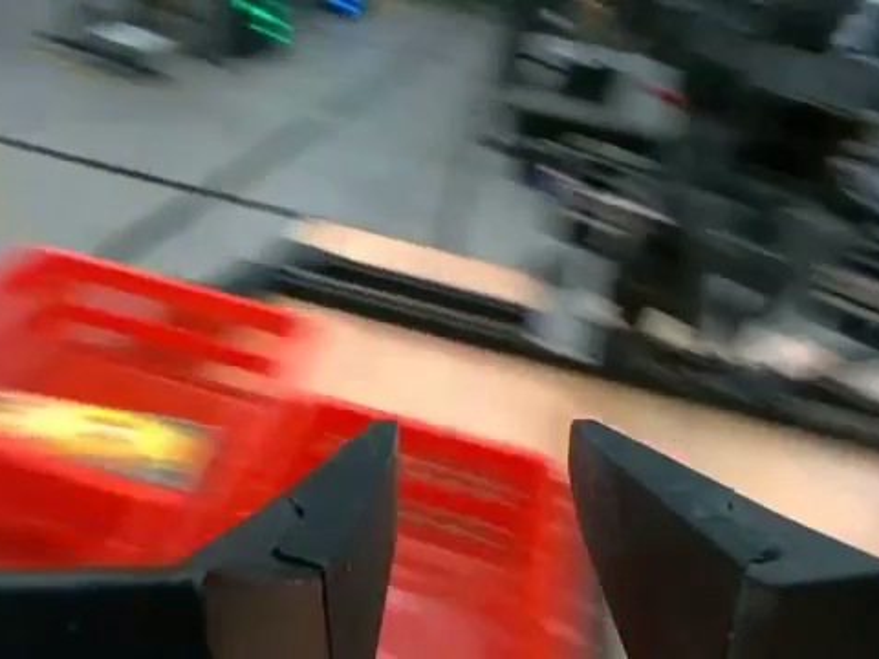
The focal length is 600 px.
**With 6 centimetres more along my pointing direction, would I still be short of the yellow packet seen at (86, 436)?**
yes

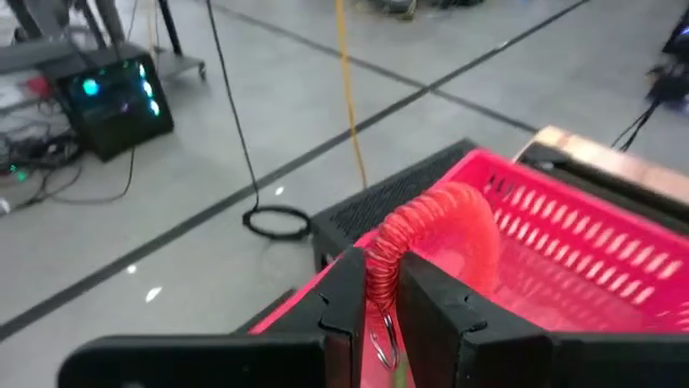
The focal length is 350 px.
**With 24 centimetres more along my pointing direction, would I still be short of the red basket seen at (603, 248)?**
no

